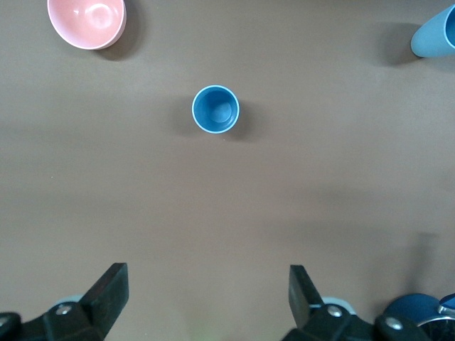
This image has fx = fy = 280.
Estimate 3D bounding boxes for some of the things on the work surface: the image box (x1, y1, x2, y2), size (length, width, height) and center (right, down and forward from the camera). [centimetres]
- blue cup: [192, 85, 240, 134]; [7.9, 7.8, 9.2]; [-1.8, -11.2, 51.3] cm

